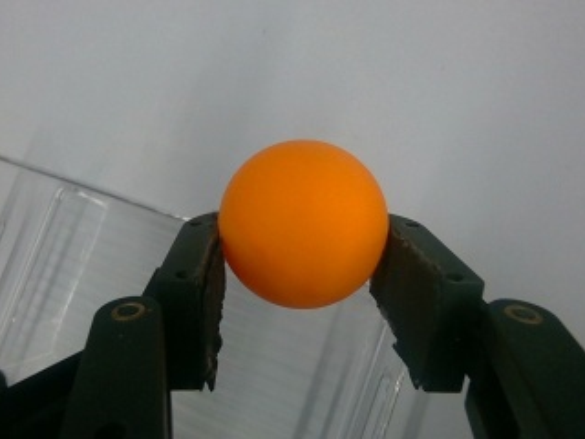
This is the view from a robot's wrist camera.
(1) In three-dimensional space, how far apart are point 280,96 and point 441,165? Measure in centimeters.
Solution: 11.9 cm.
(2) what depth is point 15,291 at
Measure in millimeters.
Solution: 286 mm.
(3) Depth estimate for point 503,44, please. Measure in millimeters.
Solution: 269 mm.
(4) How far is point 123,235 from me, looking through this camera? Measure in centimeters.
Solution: 28.1 cm.
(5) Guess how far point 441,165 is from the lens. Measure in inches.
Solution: 10.4 in.
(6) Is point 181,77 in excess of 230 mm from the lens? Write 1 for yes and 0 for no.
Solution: 1
